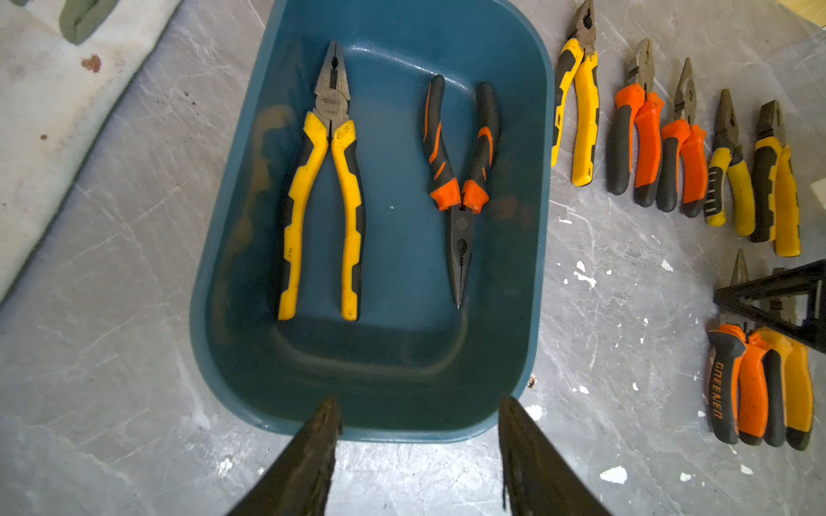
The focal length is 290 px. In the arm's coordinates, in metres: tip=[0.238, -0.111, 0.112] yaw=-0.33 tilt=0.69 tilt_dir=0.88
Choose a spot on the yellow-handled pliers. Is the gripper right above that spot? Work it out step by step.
Yellow-handled pliers: pixel (577, 56)
Going straight down, the gripper lands at: (373, 357)
Offset right in the image ≈ 0.178 m
Offset up in the image ≈ 0.240 m
Image right, in the arm's axes = (cos(yaw), sin(yaw)) = (cos(-0.33), sin(-0.33)) = (0.946, -0.324)
Image up, in the arm's axes = (-sin(yaw), cos(yaw)) = (0.324, 0.946)
Move = offset right × image right + offset up × image up = 0.178 × (0.946, -0.324) + 0.240 × (0.324, 0.946) = (0.246, 0.169) m
New position = tip + move = (0.238, -0.111) + (0.246, 0.169) = (0.484, 0.058) m
Distance to move = √(0.246² + 0.169²) = 0.298 m
Lined up (within 0.02 m)? 0.298 ≥ 0.02, so no
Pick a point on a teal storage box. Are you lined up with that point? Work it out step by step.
Teal storage box: pixel (417, 368)
Going straight down, the gripper lands at: (373, 357)
Offset right in the image ≈ 0.029 m
Offset up in the image ≈ -0.008 m
Image right, in the arm's axes = (cos(yaw), sin(yaw)) = (cos(-0.33), sin(-0.33)) = (0.946, -0.324)
Image up, in the arm's axes = (-sin(yaw), cos(yaw)) = (0.324, 0.946)
Move = offset right × image right + offset up × image up = 0.029 × (0.946, -0.324) + (-0.008) × (0.324, 0.946) = (0.025, -0.017) m
New position = tip + move = (0.238, -0.111) + (0.025, -0.017) = (0.263, -0.128) m
Distance to move = √(0.025² + (-0.017)²) = 0.030 m
Lined up (within 0.02 m)? 0.030 ≥ 0.02, so no
